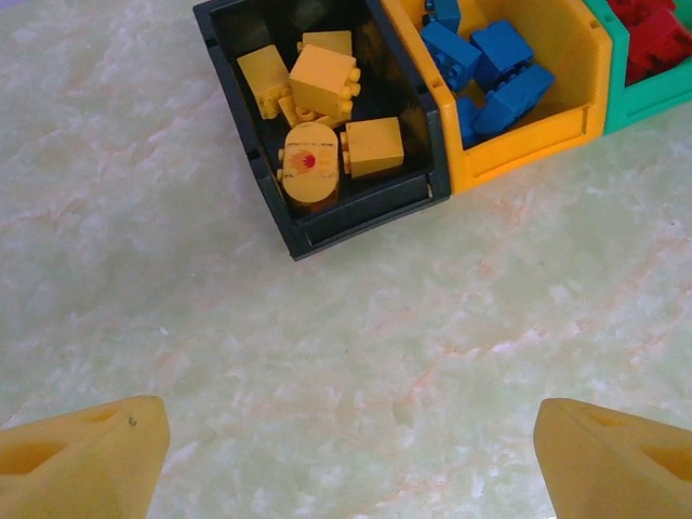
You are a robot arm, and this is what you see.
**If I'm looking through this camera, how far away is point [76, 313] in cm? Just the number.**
31.5

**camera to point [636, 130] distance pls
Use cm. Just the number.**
33.9

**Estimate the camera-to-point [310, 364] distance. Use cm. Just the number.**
30.0

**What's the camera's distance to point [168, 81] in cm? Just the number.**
36.5

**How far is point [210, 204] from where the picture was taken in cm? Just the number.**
33.4

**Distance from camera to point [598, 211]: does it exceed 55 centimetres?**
no

